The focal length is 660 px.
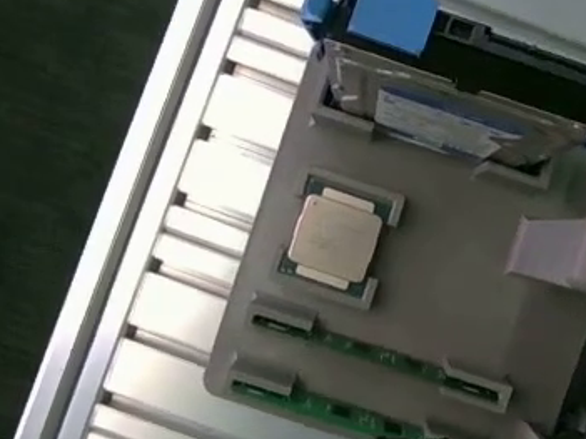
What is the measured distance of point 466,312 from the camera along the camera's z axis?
1.174 feet

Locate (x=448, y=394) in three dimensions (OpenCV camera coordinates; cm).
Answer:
(8.2, 9.2, 33.9)

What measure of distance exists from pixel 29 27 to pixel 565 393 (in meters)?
1.233

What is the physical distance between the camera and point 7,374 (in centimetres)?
128.1

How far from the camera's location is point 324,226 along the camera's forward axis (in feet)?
1.159

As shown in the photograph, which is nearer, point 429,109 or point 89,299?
point 429,109

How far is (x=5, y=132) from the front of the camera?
1.298 metres

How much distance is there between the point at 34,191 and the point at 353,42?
3.863 ft

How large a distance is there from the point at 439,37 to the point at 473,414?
226 mm

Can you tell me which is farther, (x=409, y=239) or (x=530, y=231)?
(x=409, y=239)

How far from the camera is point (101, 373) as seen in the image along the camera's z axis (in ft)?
1.270

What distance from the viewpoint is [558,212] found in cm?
35.4

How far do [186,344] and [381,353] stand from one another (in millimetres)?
111

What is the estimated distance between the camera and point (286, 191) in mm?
370

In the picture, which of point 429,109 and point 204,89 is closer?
point 429,109

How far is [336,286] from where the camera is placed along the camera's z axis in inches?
14.00

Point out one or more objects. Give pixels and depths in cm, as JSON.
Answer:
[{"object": "processor", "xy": [336, 236], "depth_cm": 35.3}, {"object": "hard drive", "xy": [500, 75], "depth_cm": 21.4}, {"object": "gray holder", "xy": [469, 311], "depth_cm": 35.8}, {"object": "ram", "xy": [369, 351], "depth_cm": 35.1}]

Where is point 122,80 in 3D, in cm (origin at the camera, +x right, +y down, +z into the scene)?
(-31.2, -25.8, 127.3)
